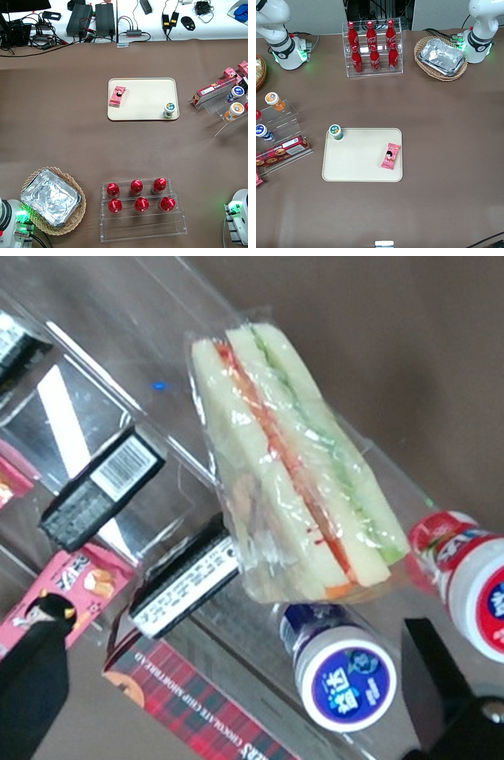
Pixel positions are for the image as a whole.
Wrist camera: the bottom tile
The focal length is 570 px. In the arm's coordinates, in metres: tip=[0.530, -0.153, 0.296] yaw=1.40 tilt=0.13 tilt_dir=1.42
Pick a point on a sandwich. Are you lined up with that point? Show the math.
Sandwich: at (291, 464)
Going straight down, the gripper lands at: (222, 499)
Offset right in the picture: about 0.028 m
Offset up in the picture: about 0.026 m
Picture right, in the arm's axes = (cos(yaw), sin(yaw)) = (cos(1.40), sin(1.40)) = (0.170, 0.985)
Picture up, in the arm's axes = (-sin(yaw), cos(yaw)) = (-0.985, 0.170)
Move = offset right * picture right + offset up * picture up = 0.028 * (0.170, 0.985) + 0.026 * (-0.985, 0.170) = (-0.021, 0.032) m
New position = tip + move = (0.530, -0.153) + (-0.021, 0.032) = (0.509, -0.121) m
Distance to move = sqrt((-0.021)^2 + 0.032^2) = 0.038 m
Lined up (within 0.02 m)? 0.038 >= 0.02, so no
